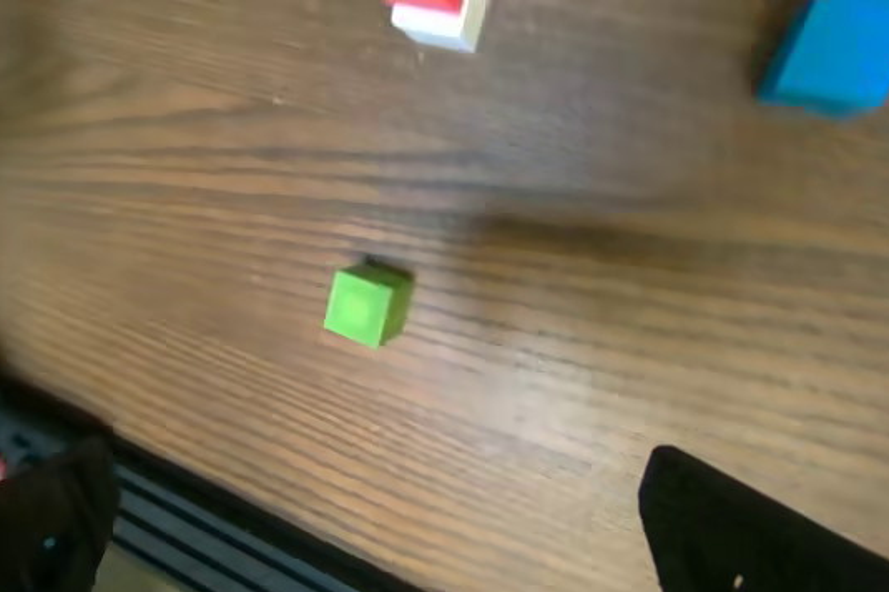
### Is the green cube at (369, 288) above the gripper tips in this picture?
yes

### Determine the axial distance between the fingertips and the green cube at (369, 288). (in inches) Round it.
5 in

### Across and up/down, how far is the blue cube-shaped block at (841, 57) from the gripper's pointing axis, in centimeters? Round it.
13 cm to the right, 6 cm up

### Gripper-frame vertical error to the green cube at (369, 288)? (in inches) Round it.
1 in down

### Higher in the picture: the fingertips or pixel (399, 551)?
the fingertips

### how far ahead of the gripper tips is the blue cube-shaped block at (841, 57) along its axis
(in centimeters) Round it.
9 cm

